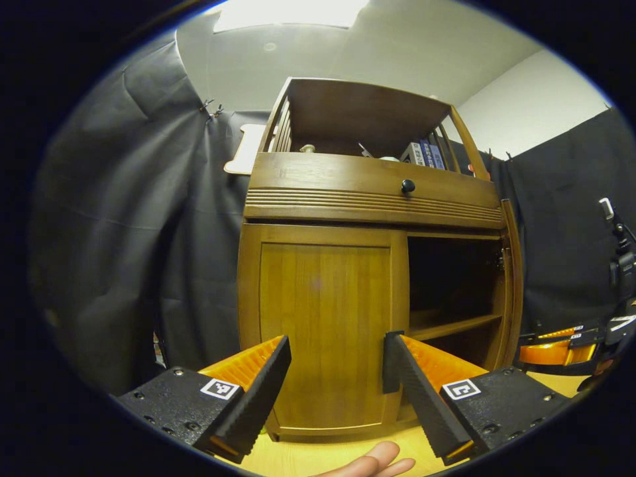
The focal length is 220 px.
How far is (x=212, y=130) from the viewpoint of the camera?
729 millimetres

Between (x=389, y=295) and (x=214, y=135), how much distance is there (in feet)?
3.046

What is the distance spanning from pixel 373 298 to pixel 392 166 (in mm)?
249

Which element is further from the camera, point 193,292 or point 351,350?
point 193,292

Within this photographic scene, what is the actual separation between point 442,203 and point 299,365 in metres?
0.369

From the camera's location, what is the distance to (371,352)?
257 mm

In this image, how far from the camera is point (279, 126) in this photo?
475 millimetres

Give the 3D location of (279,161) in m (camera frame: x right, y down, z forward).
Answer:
(-0.065, -0.141, 0.323)

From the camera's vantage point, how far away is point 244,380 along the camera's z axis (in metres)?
0.083

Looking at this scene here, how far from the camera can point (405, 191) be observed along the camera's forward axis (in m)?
0.311

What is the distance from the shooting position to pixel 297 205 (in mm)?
299

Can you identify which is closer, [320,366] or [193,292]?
[320,366]

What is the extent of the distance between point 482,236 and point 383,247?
0.713 feet

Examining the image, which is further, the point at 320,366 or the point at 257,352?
the point at 320,366

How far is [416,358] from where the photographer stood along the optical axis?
0.102 metres

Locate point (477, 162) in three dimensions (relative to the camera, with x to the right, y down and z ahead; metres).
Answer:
(0.392, -0.222, 0.386)

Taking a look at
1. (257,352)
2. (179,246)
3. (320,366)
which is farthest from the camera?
(179,246)

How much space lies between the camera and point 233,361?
10.1 cm

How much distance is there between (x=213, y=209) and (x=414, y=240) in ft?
2.115

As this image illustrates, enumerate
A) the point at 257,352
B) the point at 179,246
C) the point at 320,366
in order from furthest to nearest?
the point at 179,246 → the point at 320,366 → the point at 257,352

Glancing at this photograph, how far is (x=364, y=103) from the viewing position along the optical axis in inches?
21.03

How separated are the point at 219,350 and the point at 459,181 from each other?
2.812 feet

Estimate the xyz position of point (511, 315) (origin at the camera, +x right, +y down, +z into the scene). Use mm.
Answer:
(404, 188, 277)
